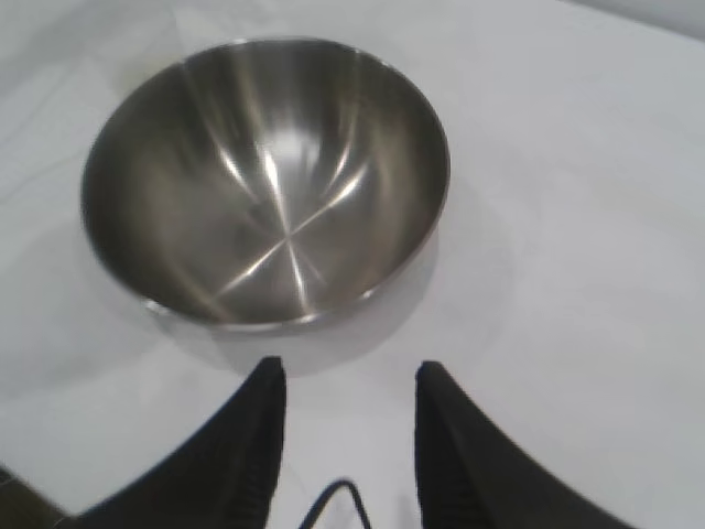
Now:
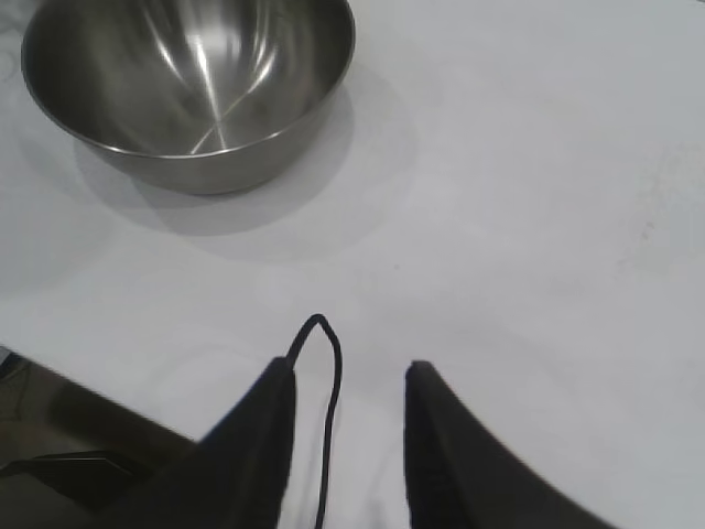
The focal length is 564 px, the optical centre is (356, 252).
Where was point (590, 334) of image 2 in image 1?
out of view
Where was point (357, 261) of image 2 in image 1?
hidden
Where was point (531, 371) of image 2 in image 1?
out of view
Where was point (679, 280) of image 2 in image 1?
out of view
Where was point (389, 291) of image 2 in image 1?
hidden
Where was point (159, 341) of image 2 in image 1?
out of view
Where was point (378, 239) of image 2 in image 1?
hidden
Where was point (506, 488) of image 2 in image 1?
on the gripper
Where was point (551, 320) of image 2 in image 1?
out of view
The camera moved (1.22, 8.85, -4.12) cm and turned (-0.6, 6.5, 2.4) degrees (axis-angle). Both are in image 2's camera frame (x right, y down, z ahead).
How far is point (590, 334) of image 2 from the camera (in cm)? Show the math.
In image 1: out of view, so can't triangulate
Depth ≈ 29.6 cm
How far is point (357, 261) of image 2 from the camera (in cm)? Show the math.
In image 1: hidden, so can't triangulate
Depth ≈ 31.1 cm
